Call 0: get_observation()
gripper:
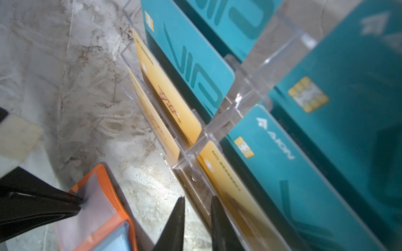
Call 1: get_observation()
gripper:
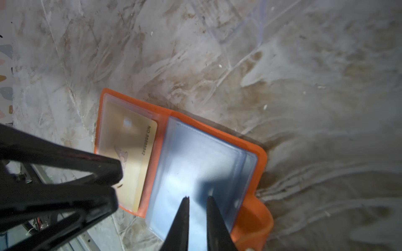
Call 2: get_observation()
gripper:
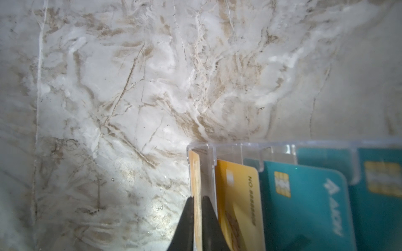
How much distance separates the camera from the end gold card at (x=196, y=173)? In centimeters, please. 14.5 cm or so.
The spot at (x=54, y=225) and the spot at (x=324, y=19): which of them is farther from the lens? The farther one is the spot at (x=54, y=225).
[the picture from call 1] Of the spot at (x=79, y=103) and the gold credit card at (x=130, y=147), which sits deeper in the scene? The spot at (x=79, y=103), I'd say.
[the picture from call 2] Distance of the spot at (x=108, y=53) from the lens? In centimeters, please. 17.9 cm from the camera.
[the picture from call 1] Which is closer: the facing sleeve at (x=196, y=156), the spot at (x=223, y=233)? The spot at (x=223, y=233) is closest.
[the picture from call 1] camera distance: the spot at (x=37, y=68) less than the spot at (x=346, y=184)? No
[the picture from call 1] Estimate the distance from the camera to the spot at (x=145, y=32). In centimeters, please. 13.2 cm, roughly.
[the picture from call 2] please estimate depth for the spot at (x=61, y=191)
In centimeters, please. 17.5 cm.
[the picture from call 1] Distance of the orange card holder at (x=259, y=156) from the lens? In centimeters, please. I'd say 8.6 cm.
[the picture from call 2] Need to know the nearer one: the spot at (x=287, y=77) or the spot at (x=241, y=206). the spot at (x=241, y=206)
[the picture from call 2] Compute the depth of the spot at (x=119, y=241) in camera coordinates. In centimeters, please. 15.8 cm from the camera.
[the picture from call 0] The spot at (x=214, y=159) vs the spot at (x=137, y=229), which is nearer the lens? The spot at (x=214, y=159) is in front.
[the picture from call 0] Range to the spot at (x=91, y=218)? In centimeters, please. Close to 16.8 cm.
